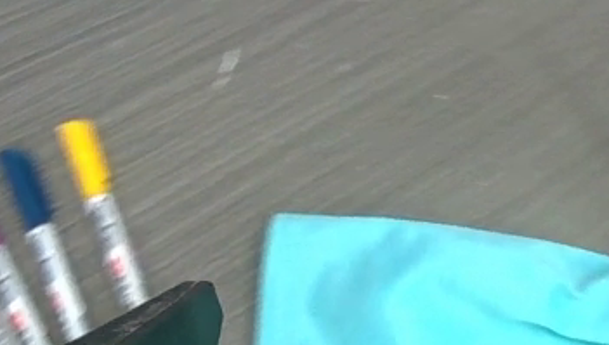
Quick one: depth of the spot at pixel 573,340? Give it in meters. 0.350 m
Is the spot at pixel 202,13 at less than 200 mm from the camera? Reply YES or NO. NO
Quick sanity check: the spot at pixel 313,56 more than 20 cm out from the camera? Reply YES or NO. YES
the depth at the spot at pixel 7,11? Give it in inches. 16.3 in
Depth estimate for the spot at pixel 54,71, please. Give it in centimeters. 40.4 cm
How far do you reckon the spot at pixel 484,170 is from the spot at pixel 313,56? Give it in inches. 4.3 in
